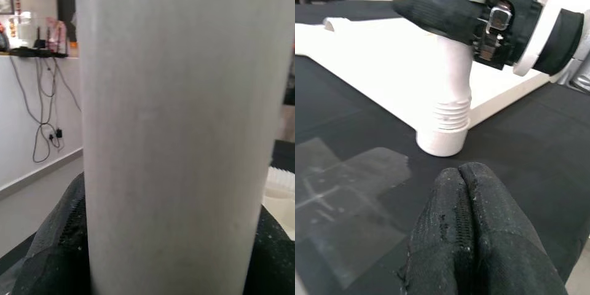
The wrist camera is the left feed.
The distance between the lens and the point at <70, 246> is 5.9 centimetres.
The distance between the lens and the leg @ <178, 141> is 5.2 centimetres.
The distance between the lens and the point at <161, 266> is 5.6 centimetres.
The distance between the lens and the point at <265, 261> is 6.3 centimetres.
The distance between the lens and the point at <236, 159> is 5.5 centimetres.
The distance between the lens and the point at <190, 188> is 5.4 centimetres.
